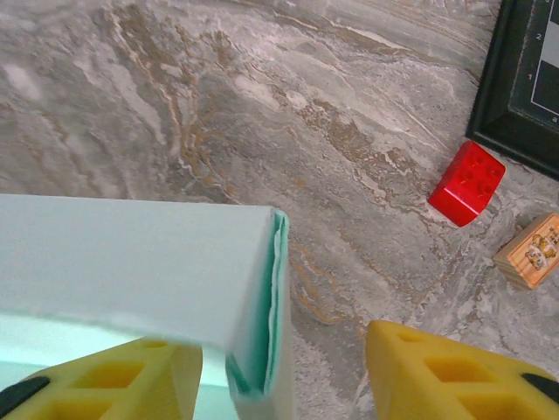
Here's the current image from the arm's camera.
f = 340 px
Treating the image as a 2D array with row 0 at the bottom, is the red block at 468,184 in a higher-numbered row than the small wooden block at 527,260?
yes
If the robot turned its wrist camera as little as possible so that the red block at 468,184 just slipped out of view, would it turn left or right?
left
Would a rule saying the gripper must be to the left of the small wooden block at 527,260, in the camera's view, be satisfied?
yes
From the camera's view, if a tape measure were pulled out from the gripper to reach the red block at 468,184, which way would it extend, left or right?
right
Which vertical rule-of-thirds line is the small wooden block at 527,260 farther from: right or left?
left
